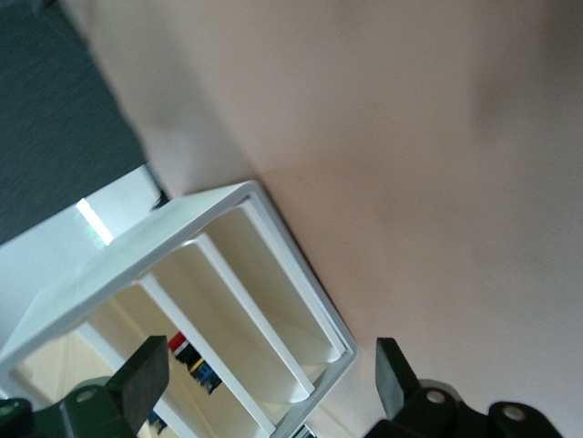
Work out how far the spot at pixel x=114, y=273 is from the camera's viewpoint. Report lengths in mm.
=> Around 339 mm.
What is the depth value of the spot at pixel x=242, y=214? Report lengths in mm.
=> Its depth is about 418 mm.
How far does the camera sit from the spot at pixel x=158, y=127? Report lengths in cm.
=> I'd say 55.9 cm.
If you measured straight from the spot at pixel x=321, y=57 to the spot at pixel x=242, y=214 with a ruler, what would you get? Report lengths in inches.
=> The distance is about 9.0 in.
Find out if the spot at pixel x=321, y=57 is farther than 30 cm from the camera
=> No
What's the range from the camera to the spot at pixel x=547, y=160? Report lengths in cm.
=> About 16.3 cm from the camera.
